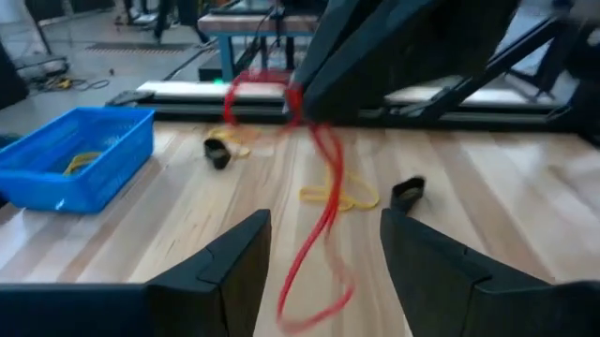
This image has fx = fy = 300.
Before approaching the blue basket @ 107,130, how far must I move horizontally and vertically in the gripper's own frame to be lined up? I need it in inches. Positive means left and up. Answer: 10.9, -1.3
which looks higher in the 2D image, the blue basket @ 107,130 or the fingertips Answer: the blue basket @ 107,130
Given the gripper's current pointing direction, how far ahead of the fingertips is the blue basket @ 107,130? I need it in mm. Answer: 307
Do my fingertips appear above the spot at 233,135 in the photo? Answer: no
